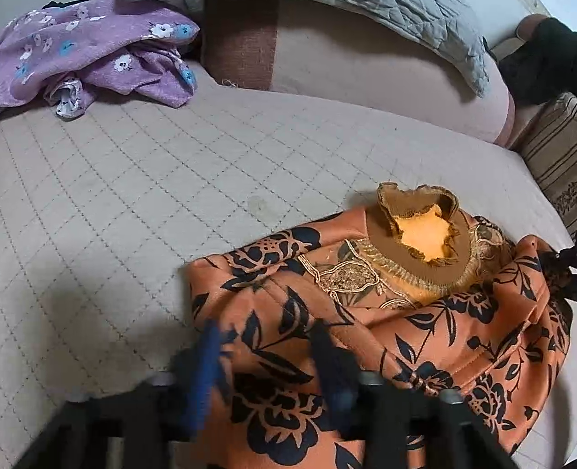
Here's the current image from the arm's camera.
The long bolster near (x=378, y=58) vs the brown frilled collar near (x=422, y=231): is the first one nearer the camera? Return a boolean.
False
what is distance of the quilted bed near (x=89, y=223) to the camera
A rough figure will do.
179 mm.
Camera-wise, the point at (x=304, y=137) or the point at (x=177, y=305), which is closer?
The point at (x=177, y=305).
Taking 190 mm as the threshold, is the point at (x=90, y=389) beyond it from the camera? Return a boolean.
False
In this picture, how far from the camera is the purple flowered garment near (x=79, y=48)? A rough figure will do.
188 mm.
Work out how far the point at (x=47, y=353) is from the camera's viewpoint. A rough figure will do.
117 mm.
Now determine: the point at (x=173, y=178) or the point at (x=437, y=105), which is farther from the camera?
The point at (x=437, y=105).
